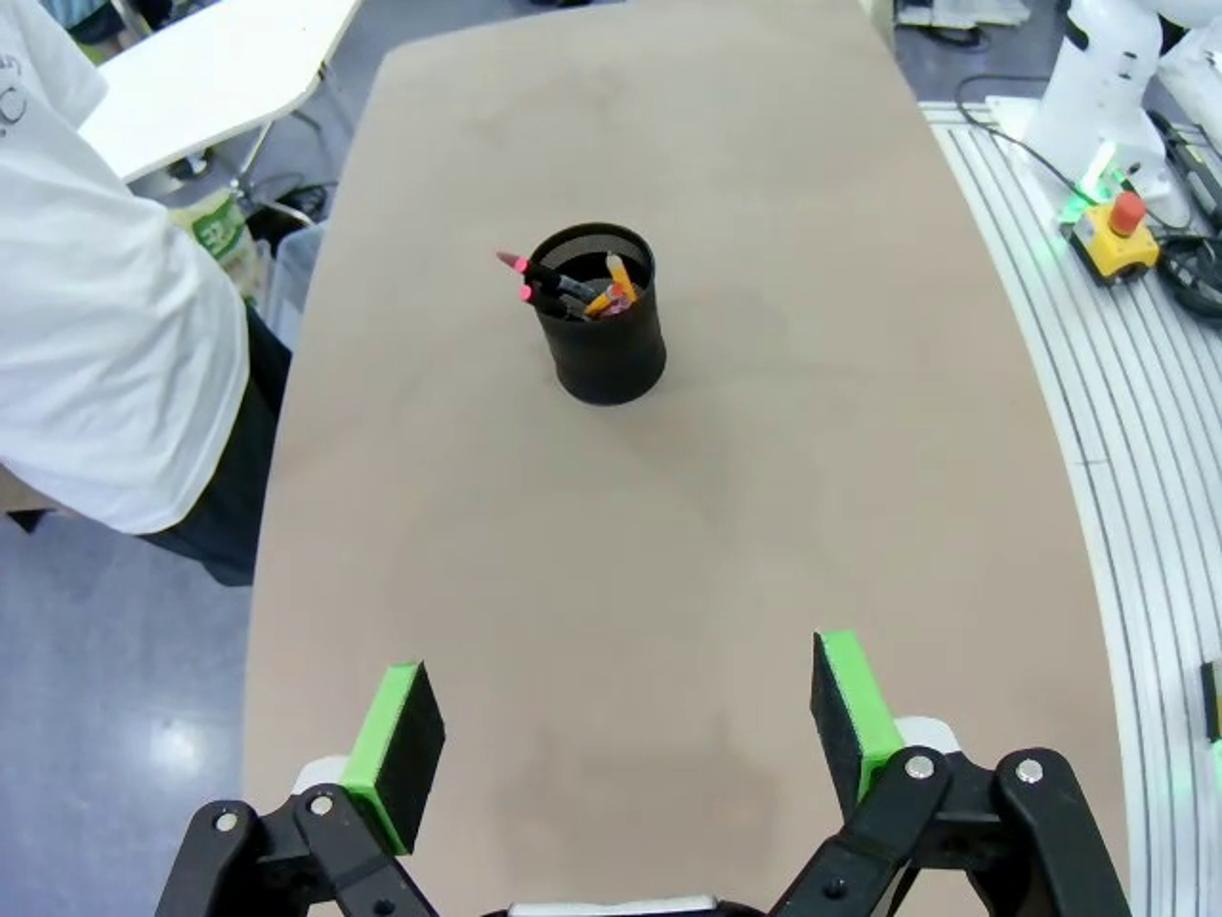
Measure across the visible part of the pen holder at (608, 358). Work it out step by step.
Real size ≈ 12.5 cm
Edges: (587, 223), (610, 403)
Size in pixels = √((610 − 587)² + (403 − 223)²) = 181 px
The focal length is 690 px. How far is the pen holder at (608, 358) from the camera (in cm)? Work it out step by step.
Distance from the camera = focal length × real size / size in pixels = 690 × 12.5 / 181 = 47.7 cm
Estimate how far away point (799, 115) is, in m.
0.595
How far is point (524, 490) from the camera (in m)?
0.476
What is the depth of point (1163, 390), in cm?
56.7
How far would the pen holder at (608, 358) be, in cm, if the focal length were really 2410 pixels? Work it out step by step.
Distance from the camera = focal length × real size / size in pixels = 2410 × 12.5 / 181 = 166.4 cm
